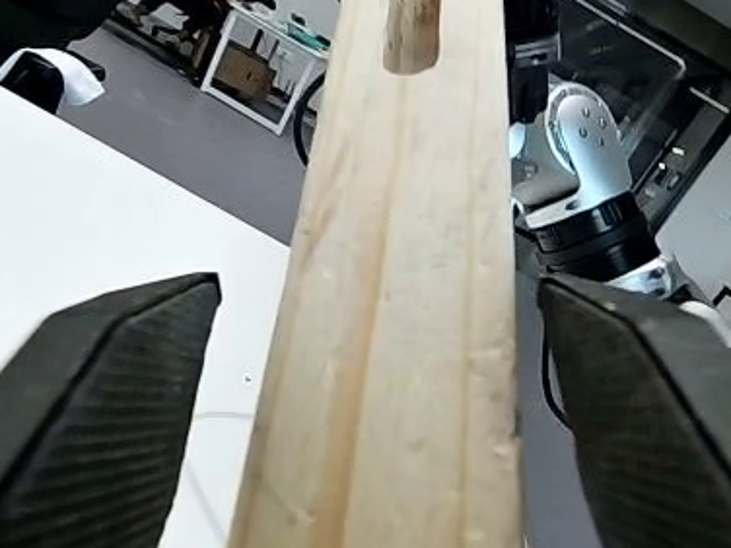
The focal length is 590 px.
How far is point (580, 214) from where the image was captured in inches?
12.81

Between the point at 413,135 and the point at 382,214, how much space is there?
0.018 meters

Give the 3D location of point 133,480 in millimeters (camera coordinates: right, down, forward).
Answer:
(-29, 26, 75)

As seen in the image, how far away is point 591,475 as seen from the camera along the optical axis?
0.084 metres

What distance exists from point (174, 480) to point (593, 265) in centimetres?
28.8

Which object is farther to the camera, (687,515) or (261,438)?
(261,438)

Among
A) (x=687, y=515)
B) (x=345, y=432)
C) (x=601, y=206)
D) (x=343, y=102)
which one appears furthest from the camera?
(x=601, y=206)

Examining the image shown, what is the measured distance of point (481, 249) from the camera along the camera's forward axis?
0.299 feet

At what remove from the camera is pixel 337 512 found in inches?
2.96

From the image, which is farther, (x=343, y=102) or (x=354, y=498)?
(x=343, y=102)

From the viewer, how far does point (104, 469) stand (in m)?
0.067

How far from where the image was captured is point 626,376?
0.074 metres

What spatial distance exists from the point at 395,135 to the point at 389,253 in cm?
2.6

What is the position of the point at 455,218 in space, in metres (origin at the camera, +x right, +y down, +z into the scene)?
(0.015, -0.009, 0.095)

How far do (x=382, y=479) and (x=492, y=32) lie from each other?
0.289 ft

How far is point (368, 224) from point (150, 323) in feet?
0.125

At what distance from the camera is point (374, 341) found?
8.7cm

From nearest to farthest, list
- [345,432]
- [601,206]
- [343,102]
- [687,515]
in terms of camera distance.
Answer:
[687,515] < [345,432] < [343,102] < [601,206]

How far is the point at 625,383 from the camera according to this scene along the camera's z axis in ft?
0.244

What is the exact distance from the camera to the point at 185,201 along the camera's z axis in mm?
611

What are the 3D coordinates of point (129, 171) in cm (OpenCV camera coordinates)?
(-24.4, -10.6, 60.7)

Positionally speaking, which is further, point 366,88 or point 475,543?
point 366,88
